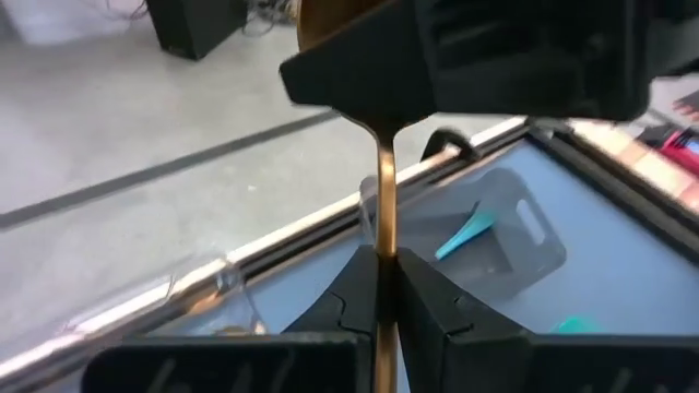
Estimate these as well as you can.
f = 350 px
distance from the surface at (434, 226) to the surface at (202, 165) is roughly 139 centimetres
The distance from the camera to the surface at (202, 165) is 158 centimetres.
Measured from the camera, the surface at (307, 224) is 42 centimetres away.
Along the camera's viewing axis, the surface at (268, 283) is 39 centimetres out.
In this image, the depth of the surface at (104, 152) is roughly 157 centimetres.
Relative to the camera, the surface at (497, 203) sits at a depth of 44 centimetres.
In this photo, of the surface at (4, 137) and the surface at (434, 226), the one closer to the camera is the surface at (434, 226).
